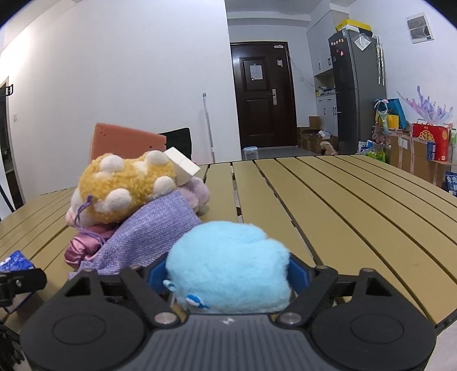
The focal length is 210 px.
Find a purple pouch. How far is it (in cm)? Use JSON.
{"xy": [148, 228], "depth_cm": 16.6}
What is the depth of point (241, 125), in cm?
376.9
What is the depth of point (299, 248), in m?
0.185
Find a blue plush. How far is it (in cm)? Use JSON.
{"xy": [228, 265], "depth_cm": 10.7}
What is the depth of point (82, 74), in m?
1.361
